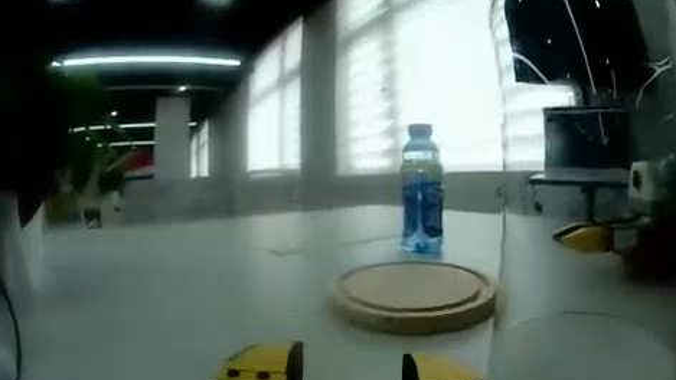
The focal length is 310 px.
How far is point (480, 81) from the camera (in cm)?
141.7
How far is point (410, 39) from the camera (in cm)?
175.3
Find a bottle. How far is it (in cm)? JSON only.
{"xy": [421, 169], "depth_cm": 48.4}
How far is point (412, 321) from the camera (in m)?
0.24
